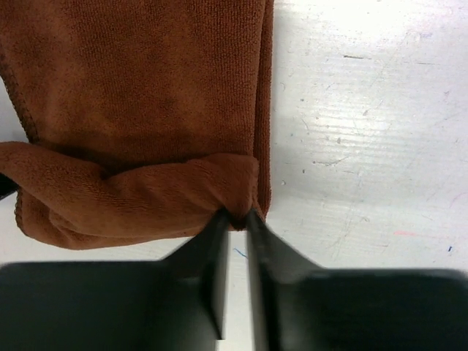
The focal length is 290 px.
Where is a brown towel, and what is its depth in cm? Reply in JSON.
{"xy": [140, 98], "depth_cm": 15.1}
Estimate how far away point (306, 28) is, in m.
0.138
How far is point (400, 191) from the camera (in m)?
0.172
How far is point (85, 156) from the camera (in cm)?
16.5
